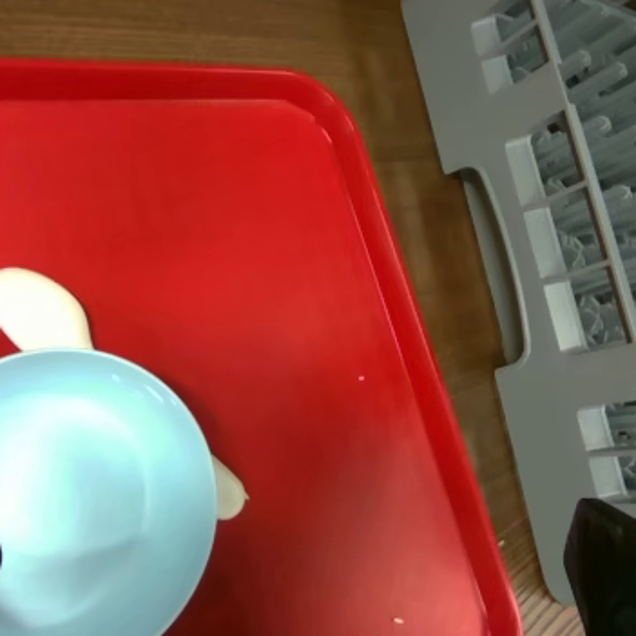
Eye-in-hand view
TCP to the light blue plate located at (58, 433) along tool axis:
133 mm
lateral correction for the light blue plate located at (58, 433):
left
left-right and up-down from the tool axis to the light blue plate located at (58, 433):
97 mm to the left / 82 mm down
